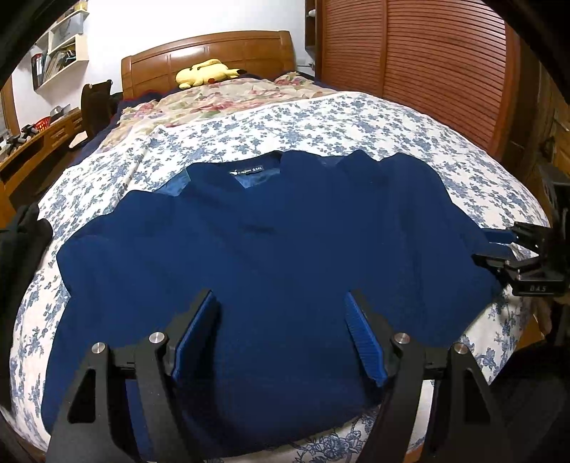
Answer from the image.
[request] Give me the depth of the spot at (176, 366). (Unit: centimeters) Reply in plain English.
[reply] In camera coordinates, the spot at (176, 366) has a depth of 6.2 cm.
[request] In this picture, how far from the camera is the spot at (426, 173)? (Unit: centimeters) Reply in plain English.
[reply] The spot at (426, 173) is at a depth of 26.3 cm.
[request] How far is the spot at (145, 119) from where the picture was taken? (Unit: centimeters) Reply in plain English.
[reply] Looking through the camera, the spot at (145, 119) is about 79.5 cm away.
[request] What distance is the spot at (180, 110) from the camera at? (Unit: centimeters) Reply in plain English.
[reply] The spot at (180, 110) sits 84.8 cm from the camera.
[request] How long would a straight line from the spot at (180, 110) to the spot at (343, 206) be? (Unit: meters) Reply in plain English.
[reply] The distance from the spot at (180, 110) to the spot at (343, 206) is 1.014 m.
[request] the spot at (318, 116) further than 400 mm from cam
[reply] Yes
